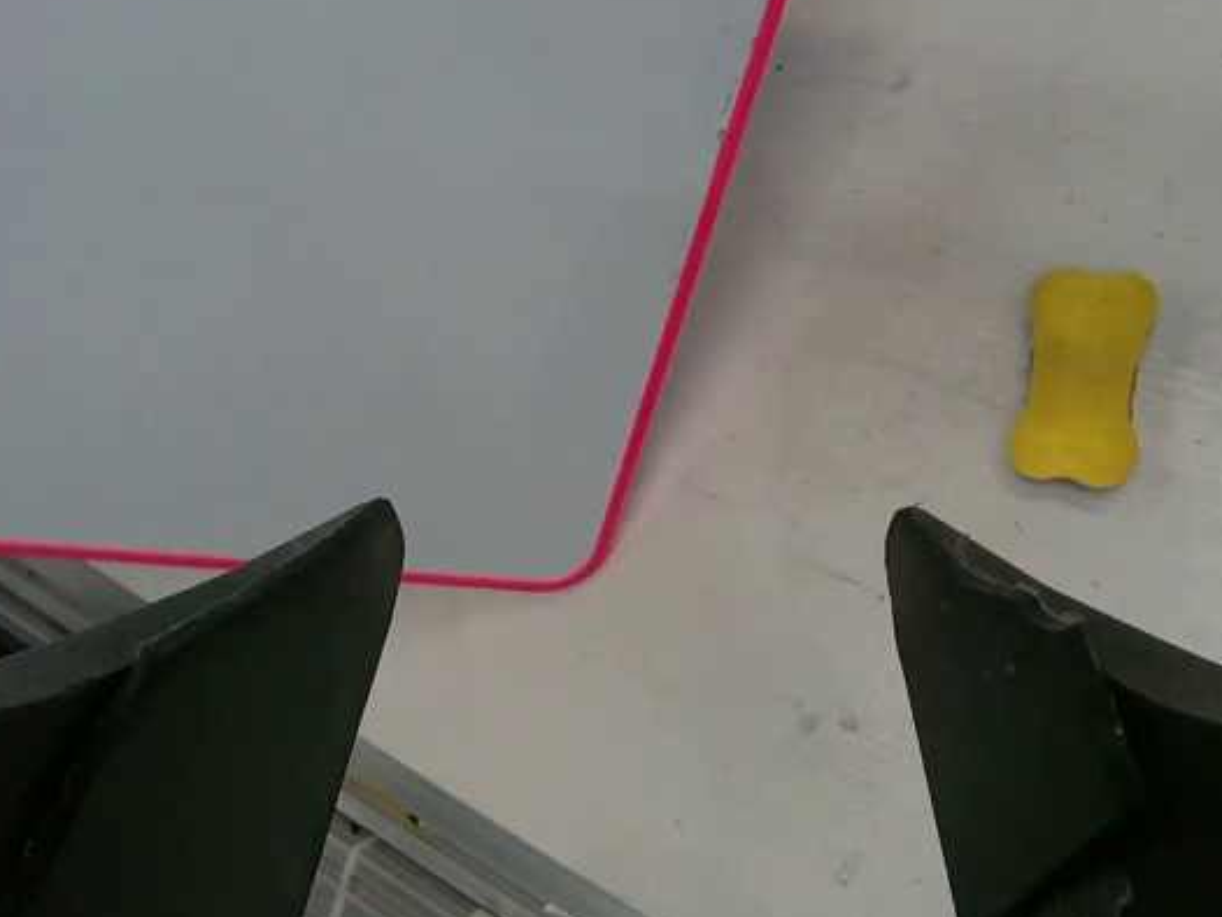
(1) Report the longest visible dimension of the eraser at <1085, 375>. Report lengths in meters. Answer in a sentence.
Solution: Lengthwise, the eraser at <1085, 375> comes in at around 0.069 m.
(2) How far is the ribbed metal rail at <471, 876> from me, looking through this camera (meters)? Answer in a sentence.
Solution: Seen from the camera, the ribbed metal rail at <471, 876> lies at a depth of 0.397 m.
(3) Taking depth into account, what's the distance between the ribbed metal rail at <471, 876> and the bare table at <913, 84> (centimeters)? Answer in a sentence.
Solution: The estimated distance from the bare table at <913, 84> to the ribbed metal rail at <471, 876> is 38.0 cm.
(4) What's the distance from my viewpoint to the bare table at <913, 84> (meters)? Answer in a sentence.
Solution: The distance between the lens and the bare table at <913, 84> is 0.352 m.
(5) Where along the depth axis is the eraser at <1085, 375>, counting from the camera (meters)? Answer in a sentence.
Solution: The eraser at <1085, 375> lies at roughly 0.301 m from the camera.
